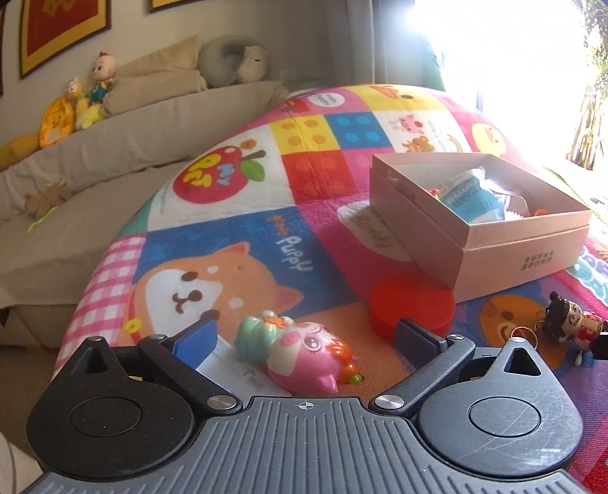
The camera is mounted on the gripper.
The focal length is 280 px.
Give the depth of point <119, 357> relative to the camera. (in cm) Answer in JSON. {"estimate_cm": 8.0}
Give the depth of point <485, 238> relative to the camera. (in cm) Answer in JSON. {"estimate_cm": 16.8}
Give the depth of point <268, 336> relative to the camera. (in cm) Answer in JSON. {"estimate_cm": 14.2}
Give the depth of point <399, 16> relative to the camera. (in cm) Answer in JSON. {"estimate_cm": 77.2}
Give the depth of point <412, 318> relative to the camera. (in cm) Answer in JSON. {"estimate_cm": 17.3}
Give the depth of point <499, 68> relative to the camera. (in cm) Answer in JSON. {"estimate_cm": 173.0}
